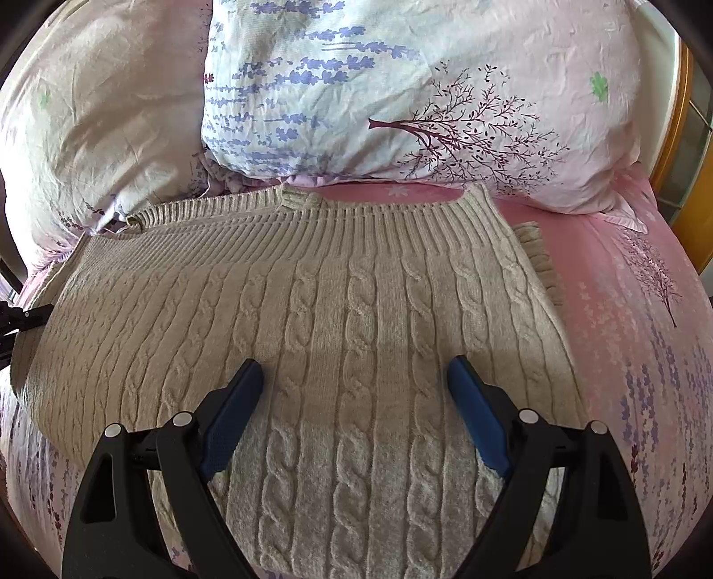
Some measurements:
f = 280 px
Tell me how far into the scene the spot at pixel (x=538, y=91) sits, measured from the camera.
about 11 centimeters
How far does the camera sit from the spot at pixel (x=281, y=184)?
about 20 centimeters
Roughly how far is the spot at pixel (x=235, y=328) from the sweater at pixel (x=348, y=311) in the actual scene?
about 5 centimeters
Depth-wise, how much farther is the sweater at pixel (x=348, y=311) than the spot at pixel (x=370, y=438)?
about 3 centimeters
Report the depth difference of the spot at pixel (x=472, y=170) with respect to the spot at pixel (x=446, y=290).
about 4 centimeters
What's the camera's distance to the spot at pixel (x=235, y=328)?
about 12 centimeters
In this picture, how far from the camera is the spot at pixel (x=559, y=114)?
about 12 centimeters
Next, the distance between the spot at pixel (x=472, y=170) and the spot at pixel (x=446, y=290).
about 10 centimeters
